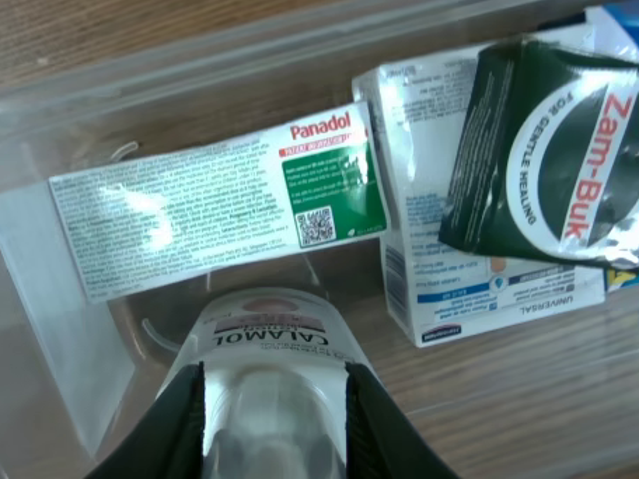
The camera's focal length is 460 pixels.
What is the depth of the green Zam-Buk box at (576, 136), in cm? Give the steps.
Real size ≈ 6.1 cm
Edges: (549, 259), (595, 56)
Apparent size = sqrt((595 - 549)^2 + (259 - 56)^2) = 208 px
Depth = focal length * real size / apparent size = 460 * 6.1 / 208 = 13.5 cm
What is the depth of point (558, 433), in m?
0.242
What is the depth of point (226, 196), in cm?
16.5
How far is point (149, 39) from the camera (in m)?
0.184
